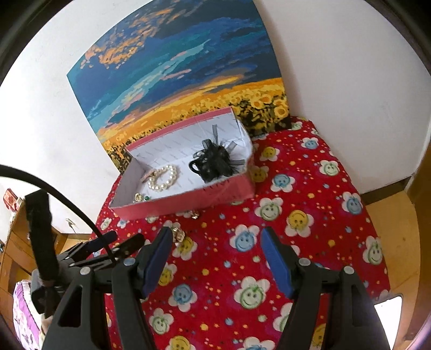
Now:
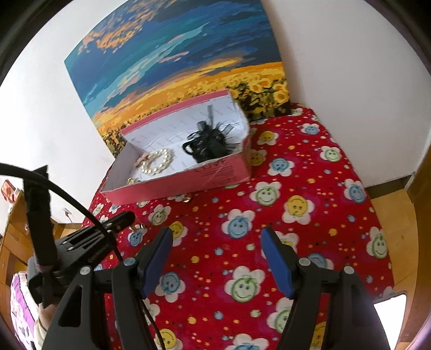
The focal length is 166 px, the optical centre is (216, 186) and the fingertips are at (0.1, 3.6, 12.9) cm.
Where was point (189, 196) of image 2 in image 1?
[197, 212]
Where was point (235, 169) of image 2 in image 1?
[240, 186]
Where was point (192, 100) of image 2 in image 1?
[196, 117]
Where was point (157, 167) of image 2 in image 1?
[164, 183]
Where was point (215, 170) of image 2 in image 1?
[221, 188]
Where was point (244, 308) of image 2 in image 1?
[252, 314]
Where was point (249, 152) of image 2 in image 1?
[252, 169]
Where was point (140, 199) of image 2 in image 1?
[149, 214]
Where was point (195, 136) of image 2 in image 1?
[201, 155]
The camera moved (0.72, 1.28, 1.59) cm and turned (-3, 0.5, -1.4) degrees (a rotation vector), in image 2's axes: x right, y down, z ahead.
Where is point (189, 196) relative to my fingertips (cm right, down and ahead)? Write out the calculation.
Same point in image 1: (197, 212)
Lens distortion: small
Corrected for the turn = (197, 212) rotated by (3, -0.5, 1.4) degrees = (195, 203)
Parallax in y = 203 − 196 = 7 px, too small to triangulate
Estimated depth ≈ 24.9 cm
Right of the camera = (x − centre x) × depth / focal length = (189 − 216) × 24.9 / 166 = -4.0 cm
Down from the camera = (y − centre y) × depth / focal length = (196 − 186) × 24.9 / 166 = 1.5 cm
From the fingertips = (right, down, depth) − fingertips = (-4.0, 1.5, 24.9) − (0.1, 3.6, 12.9) = (-4.1, -2.1, 12.0) cm
Would the fingertips close on that exact spot? no
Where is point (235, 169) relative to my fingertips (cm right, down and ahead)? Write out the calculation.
Same point in image 1: (240, 186)
Lens distortion: small
Corrected for the turn = (240, 186) rotated by (3, -0.5, 1.4) degrees = (239, 178)
Parallax in y = 178 − 169 = 9 px, too small to triangulate
Estimated depth ≈ 21.5 cm
Right of the camera ≈ 2.6 cm
Down from the camera ≈ -2.3 cm
From the fingertips = (right, down, depth) − fingertips = (2.6, -2.3, 21.5) − (0.1, 3.6, 12.9) = (2.5, -5.9, 8.6) cm
Would the fingertips close on that exact spot? no
